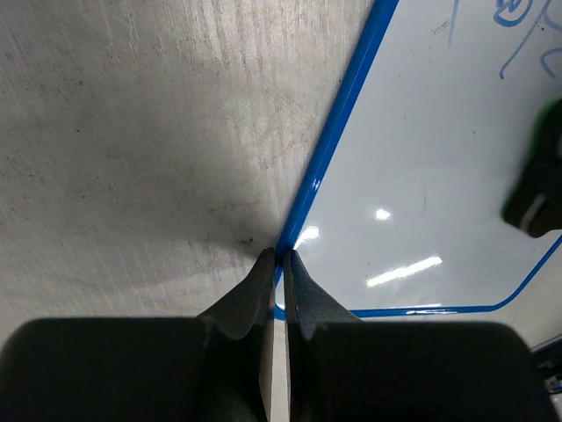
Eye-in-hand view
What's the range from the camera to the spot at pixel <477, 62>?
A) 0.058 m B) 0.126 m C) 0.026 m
B) 0.126 m
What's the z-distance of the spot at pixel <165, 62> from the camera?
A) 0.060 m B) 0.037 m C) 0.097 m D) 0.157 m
C) 0.097 m
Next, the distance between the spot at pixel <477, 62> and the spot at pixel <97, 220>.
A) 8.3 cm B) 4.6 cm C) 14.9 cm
C) 14.9 cm
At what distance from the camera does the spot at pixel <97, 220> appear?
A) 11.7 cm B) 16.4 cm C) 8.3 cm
A) 11.7 cm
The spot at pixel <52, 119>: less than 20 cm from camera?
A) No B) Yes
B) Yes
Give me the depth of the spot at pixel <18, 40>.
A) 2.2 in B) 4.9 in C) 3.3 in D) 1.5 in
C) 3.3 in
